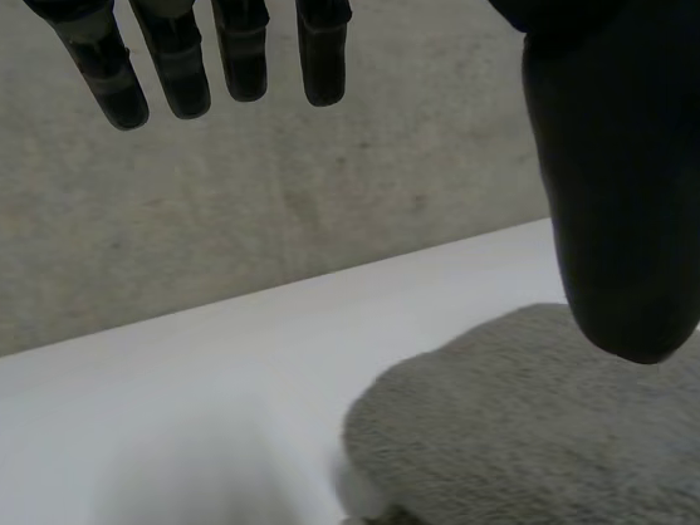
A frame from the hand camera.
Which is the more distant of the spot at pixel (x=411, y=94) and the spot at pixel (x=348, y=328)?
the spot at pixel (x=411, y=94)
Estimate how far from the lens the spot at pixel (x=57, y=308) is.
57.5 centimeters
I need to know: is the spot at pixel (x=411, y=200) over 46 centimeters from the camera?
yes
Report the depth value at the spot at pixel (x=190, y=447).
34.6 centimeters
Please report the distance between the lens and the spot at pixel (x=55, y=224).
55.9 centimeters
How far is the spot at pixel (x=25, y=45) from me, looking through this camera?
51.7 centimeters
